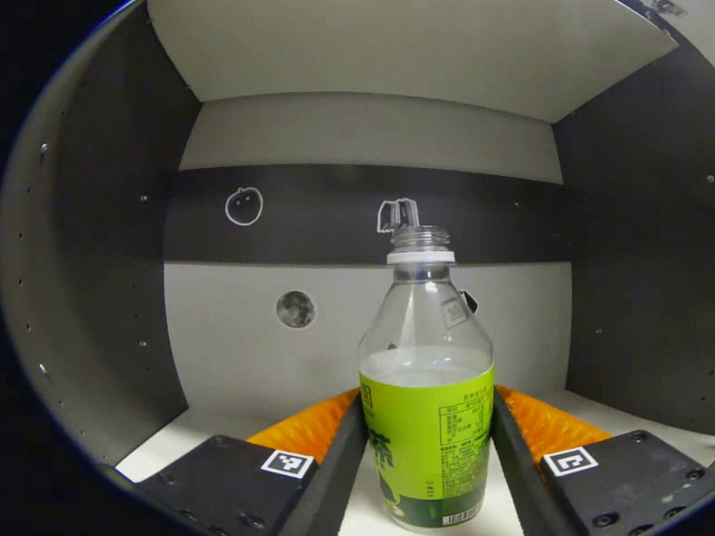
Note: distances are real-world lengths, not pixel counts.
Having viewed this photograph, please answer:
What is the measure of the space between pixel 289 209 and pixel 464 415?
9.68 inches

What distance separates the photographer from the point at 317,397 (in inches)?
10.65

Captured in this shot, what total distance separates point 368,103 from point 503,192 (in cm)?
19.5

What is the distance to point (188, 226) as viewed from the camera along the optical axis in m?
0.275

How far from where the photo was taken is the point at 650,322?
0.166 metres

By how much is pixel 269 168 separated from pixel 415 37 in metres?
0.208

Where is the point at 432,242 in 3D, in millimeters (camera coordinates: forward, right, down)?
(115, 31, -12)

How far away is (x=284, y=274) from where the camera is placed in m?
0.273

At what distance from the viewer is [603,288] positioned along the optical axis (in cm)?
23.7

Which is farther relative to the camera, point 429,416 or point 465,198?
point 465,198

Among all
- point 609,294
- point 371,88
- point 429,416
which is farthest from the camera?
point 371,88

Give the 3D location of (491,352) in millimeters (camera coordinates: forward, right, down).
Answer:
(110, 55, 43)

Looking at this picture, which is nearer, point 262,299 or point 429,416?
point 429,416

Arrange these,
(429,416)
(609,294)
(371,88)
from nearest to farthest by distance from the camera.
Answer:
(429,416)
(609,294)
(371,88)

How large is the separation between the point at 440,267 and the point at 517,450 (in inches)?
3.49

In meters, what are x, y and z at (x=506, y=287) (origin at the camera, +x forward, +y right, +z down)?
(0.277, 0.156, 0.026)

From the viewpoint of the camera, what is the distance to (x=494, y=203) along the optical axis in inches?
10.95

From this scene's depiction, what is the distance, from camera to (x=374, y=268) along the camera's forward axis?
0.894ft

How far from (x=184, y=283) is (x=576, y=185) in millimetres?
475

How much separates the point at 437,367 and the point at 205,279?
0.257m

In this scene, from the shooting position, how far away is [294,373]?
271mm

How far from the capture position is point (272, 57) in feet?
0.723

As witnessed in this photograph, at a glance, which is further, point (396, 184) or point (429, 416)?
point (396, 184)
